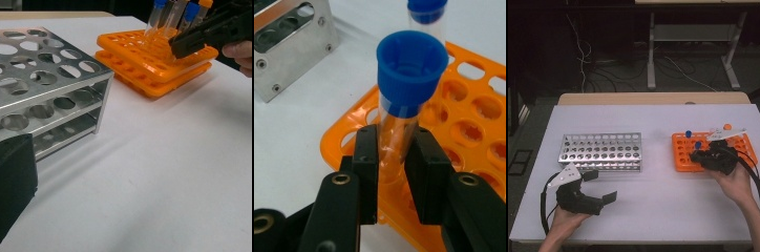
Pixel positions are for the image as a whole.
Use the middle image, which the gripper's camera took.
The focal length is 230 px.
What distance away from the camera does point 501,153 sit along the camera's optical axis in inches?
4.99

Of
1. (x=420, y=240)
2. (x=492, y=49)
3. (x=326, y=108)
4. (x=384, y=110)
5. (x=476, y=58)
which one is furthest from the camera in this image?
(x=492, y=49)

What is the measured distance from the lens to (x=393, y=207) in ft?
0.372

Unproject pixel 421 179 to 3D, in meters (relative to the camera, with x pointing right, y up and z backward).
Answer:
(0.014, -0.018, -0.077)

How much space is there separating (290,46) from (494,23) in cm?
21.6

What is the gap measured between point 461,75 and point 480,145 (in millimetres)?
52

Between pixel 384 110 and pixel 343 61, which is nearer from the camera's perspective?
pixel 384 110

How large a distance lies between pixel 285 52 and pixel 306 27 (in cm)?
2.9

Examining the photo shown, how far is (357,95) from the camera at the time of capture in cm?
21.3

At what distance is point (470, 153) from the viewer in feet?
0.410

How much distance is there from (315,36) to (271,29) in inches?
1.63

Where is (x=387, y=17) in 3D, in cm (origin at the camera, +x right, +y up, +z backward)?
(0.9, 13.0, -27.3)

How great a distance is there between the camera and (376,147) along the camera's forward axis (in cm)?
8.2

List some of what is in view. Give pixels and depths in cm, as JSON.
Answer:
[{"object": "blue cap", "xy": [408, 79], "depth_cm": 5.0}]

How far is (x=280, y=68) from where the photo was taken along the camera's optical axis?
0.207m

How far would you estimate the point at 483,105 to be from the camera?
0.144m

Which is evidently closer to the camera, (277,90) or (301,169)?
(301,169)

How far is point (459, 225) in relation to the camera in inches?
2.59
